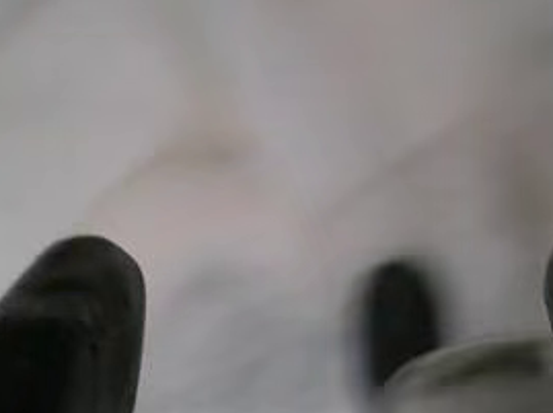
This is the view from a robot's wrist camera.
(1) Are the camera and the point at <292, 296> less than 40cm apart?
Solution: nope
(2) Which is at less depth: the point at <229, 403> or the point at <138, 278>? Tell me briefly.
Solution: The point at <138, 278>.
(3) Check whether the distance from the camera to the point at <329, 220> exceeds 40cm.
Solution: yep
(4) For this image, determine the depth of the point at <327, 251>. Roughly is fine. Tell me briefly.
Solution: 63cm, roughly.
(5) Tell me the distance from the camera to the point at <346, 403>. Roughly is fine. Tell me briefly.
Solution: 62cm, roughly.
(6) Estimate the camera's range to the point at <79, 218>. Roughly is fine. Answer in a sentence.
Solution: It's 65cm away.
